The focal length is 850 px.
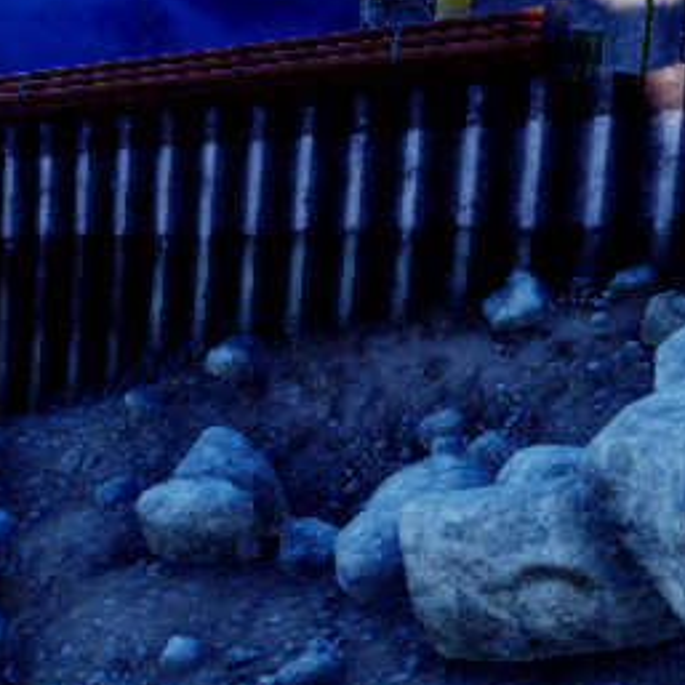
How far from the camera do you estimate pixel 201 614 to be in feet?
15.8

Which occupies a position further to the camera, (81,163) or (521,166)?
(81,163)

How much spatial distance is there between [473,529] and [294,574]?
2132 millimetres

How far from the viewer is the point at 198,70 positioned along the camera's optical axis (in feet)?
29.8

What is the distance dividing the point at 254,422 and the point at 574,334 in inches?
104

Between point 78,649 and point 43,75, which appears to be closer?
point 78,649

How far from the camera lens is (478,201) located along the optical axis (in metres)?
8.11

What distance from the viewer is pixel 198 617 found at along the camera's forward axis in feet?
15.7

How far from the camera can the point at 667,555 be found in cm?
311

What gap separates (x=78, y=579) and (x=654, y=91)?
600 cm

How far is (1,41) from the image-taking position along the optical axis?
54.8 feet

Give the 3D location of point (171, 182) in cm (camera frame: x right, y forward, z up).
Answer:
(-181, 888, 164)

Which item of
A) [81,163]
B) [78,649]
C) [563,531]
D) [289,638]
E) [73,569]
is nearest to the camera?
[563,531]

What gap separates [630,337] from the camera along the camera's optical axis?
23.2 ft

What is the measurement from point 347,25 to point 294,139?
275 inches

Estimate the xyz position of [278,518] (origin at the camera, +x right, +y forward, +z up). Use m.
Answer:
(-0.48, 6.09, -1.28)

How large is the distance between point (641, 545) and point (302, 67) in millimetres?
6571

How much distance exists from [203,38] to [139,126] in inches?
272

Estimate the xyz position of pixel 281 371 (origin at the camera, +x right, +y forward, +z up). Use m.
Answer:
(-0.61, 8.07, -0.30)

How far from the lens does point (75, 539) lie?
6.04 m

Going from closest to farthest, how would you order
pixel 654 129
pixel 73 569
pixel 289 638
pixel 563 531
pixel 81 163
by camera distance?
1. pixel 563 531
2. pixel 289 638
3. pixel 73 569
4. pixel 654 129
5. pixel 81 163

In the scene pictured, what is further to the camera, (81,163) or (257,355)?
(81,163)

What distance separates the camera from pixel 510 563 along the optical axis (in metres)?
3.52
